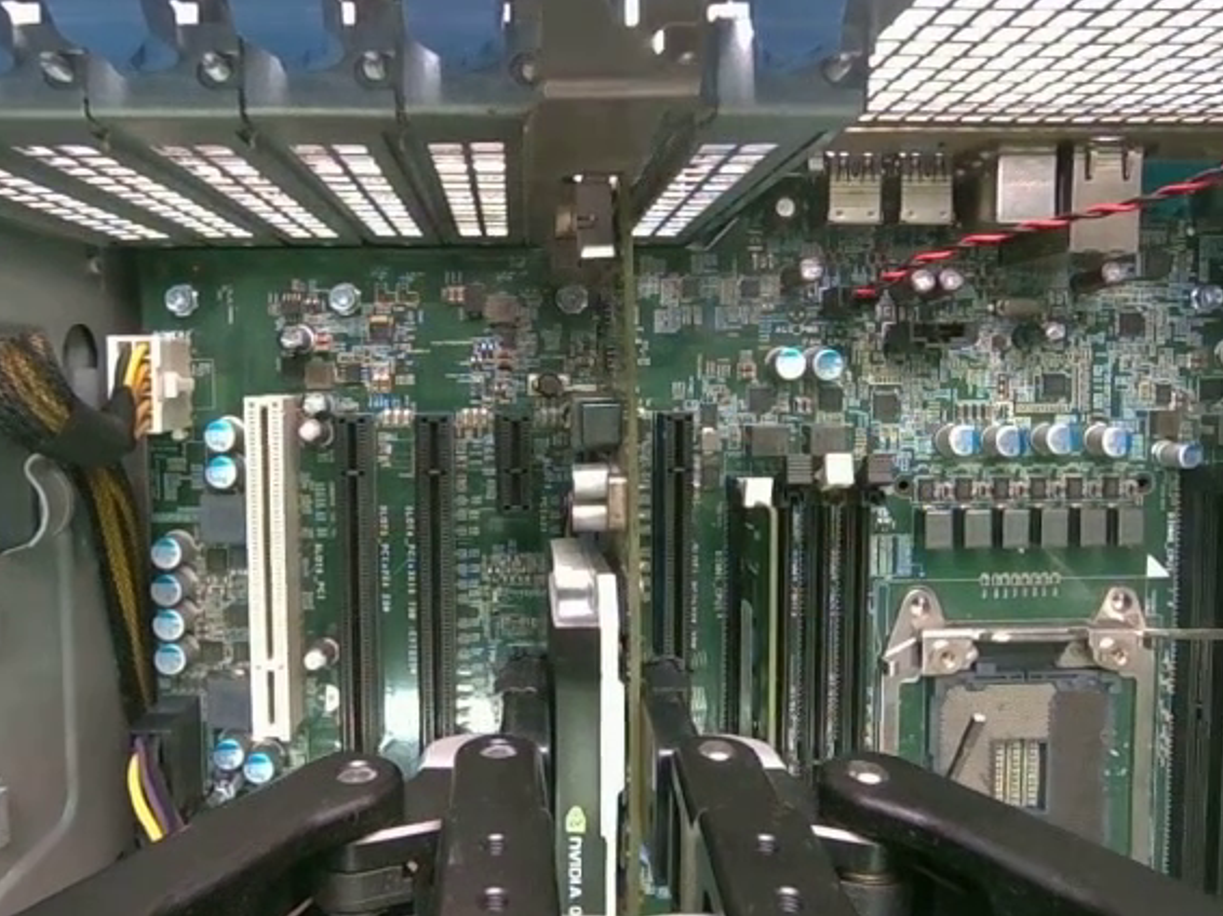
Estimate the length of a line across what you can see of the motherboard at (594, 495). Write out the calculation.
True size ≈ 27.6 cm
Edge pixels: (147, 466), (1180, 534)
Apparent size = √((1180 − 147)² + (534 − 466)²) = 1035 px
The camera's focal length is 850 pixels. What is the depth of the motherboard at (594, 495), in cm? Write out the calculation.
Distance = focal length × true size / apparent size = 850 × 27.6 / 1035 = 22.7 cm
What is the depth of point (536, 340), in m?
0.22
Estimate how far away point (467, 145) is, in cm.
12.8
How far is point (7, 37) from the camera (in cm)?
10.4
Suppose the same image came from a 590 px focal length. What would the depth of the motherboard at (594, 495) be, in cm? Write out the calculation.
Distance = focal length × true size / apparent size = 590 × 27.6 / 1035 = 15.7 cm
